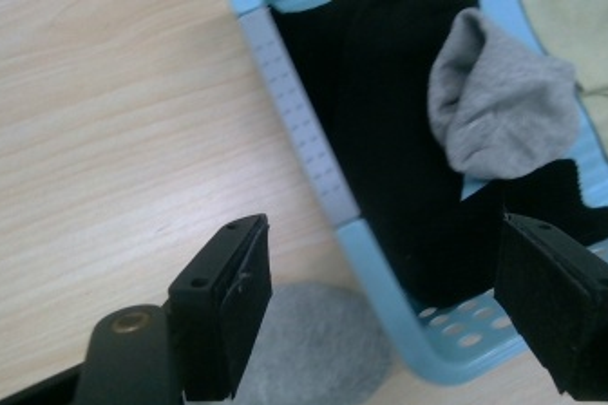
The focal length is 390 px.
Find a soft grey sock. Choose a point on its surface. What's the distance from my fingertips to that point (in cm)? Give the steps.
Where the fingertips would meet: at (379, 243), depth ≈ 11.4 cm
Soft grey sock: at (503, 118), depth ≈ 20.0 cm
Forward = object depth - fingertip depth = 20.0 - 11.4 = 8.6 cm
Right of the fingertips ≈ 7.1 cm
Down from the fingertips ≈ -5.8 cm
Total distance = √(forward² + right² + down²) = √(8.6² + 7.1² + (-5.8)²) = 12.6 cm
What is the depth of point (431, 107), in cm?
19.6
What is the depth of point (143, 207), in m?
0.20
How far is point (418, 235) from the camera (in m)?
0.21
